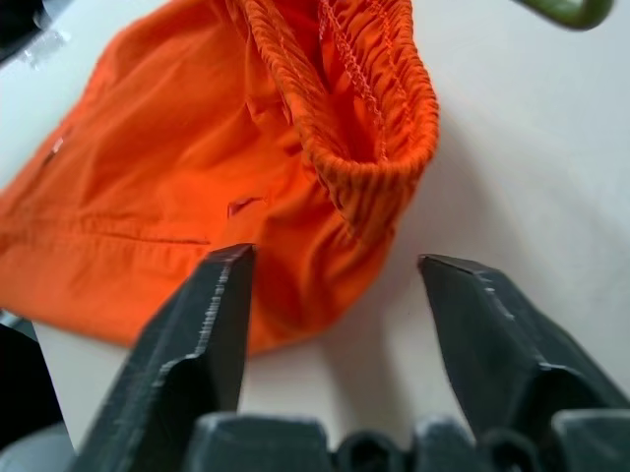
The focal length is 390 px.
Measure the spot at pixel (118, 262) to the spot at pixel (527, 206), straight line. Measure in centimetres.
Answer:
That's roughly 17.8 centimeters.
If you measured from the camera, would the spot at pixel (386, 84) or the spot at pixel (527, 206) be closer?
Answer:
That's the spot at pixel (386, 84).
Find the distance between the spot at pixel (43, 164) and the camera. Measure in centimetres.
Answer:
23.9 centimeters from the camera.
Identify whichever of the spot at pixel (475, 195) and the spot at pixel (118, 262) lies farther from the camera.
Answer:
The more distant is the spot at pixel (118, 262).
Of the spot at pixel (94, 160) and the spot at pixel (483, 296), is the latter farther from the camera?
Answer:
No
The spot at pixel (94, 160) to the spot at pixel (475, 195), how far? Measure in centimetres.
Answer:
Somewhere around 19.6 centimeters.
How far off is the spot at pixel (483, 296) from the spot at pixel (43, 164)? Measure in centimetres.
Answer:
approx 26.5 centimeters
